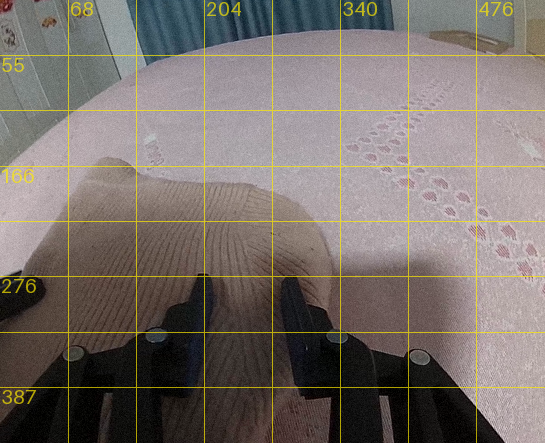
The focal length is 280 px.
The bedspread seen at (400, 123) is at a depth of 30.1 centimeters.
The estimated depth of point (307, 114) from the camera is 35.0 centimeters.
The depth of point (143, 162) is 32.8 centimeters.
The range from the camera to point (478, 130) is 27.5 centimeters.
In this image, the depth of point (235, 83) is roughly 52.7 centimeters.
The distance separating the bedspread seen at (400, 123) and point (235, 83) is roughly 36.6 centimeters.
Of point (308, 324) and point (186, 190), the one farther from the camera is point (186, 190).
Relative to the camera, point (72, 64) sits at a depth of 138.3 centimeters.
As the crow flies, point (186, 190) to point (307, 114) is 24.0 centimeters.
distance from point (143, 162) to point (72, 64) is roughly 195.1 centimeters
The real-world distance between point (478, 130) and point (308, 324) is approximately 35.6 centimeters.
